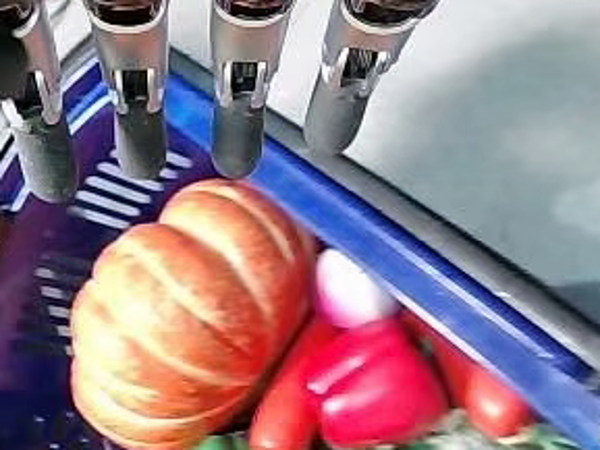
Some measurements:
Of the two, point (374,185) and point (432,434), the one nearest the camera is point (374,185).
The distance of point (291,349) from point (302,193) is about 19 cm.
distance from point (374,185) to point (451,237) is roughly 4 cm
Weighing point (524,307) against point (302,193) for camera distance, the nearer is point (524,307).
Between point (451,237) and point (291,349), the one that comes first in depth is point (451,237).
